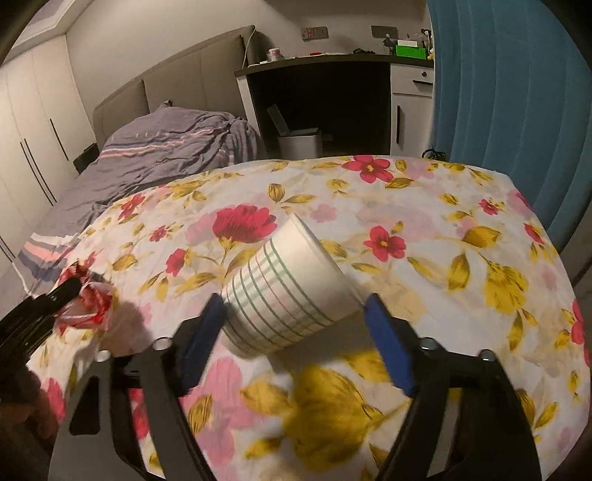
Depth to the small grey bin at [300, 143], please. Reply in plain English. -> 1.220 metres.
Estimate how far the small grey bin at [300, 143] lies from the grey rumpled duvet at [167, 155] in the physical scene. Reply in plain English. -> 0.726 metres or so.
Estimate depth: the dark desk at [333, 67]. Reply in plain English. -> It's about 0.911 metres away.
Find the depth of the grey rumpled duvet at [167, 155]. Reply in plain English. -> About 0.891 metres.
